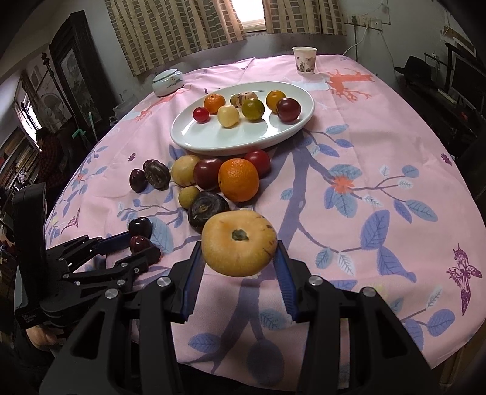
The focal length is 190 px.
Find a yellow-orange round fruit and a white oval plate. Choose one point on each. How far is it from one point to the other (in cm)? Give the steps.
Yellow-orange round fruit: at (238, 242), depth ≈ 10.2 cm
White oval plate: at (210, 139), depth ≈ 29.5 cm
Offset in the image plane ≈ 13.2 cm
Depth offset = 29.5 - 10.2 = 19.3 cm
Distance = √(offset in the image plane² + depth offset²) = √(13.2² + 19.3²) = 23.4 cm
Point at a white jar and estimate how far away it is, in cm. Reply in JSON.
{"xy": [166, 83], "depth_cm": 56.9}
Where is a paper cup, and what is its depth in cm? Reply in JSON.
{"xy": [304, 55], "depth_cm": 38.1}
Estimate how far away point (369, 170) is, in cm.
18.8
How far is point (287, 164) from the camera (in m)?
0.229
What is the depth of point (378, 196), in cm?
16.2
